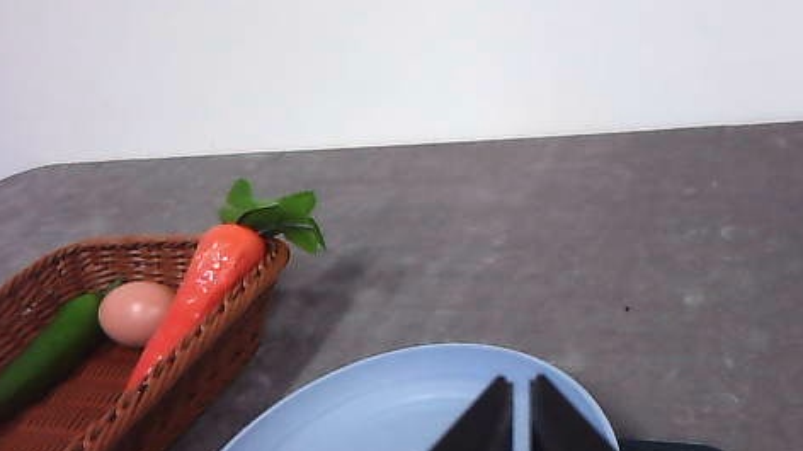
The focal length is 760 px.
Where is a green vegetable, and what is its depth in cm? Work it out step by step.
Pixel: (63, 344)
Edge pixels: (22, 352), (52, 385)
Apparent span = √((52 − 22)² + (385 − 352)²) = 45 px
Real span ≈ 2.7 cm
Depth = focal length × real span ÷ apparent span = 760 × 2.7 ÷ 45 = 45.6 cm
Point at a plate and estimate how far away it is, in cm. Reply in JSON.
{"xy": [327, 450], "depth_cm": 39.3}
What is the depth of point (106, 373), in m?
0.489
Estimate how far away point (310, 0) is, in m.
0.759
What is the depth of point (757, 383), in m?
0.395
